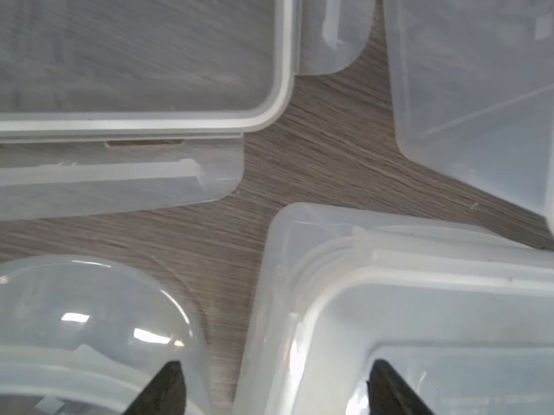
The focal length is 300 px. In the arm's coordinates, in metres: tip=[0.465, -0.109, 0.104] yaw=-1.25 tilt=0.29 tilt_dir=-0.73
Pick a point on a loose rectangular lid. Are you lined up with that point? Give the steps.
Loose rectangular lid: pixel (57, 43)
Going straight down, the gripper lands at: (233, 255)
Offset right in the picture ≈ -0.065 m
Offset up in the picture ≈ 0.099 m
Picture right, in the arm's axes = (cos(yaw), sin(yaw)) = (cos(-1.25), sin(-1.25)) = (0.315, -0.949)
Picture up, in the arm's axes = (-sin(yaw), cos(yaw)) = (0.949, 0.315)
Move = offset right × picture right + offset up × picture up = -0.065 × (0.315, -0.949) + 0.099 × (0.949, 0.315) = (0.073, 0.093) m
Goal = tip + move = (0.465, -0.109) + (0.073, 0.093) = (0.538, -0.016) m
Length of the move = √(0.073² + 0.093²) = 0.118 m
Lined up (within 0.02 m)? 0.118 ≥ 0.02, so no
